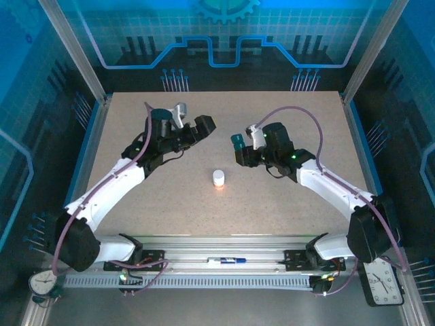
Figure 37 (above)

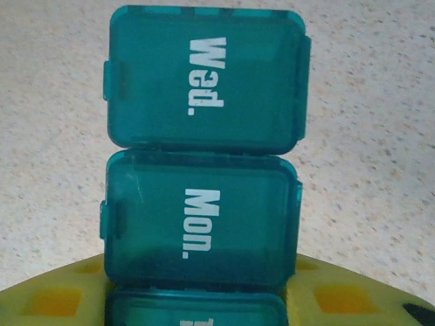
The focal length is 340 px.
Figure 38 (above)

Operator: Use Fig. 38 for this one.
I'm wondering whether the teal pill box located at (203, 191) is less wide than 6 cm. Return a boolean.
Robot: True
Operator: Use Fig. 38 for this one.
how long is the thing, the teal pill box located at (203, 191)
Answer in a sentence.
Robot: The longest side of the teal pill box located at (203, 191) is approximately 4.0 cm.
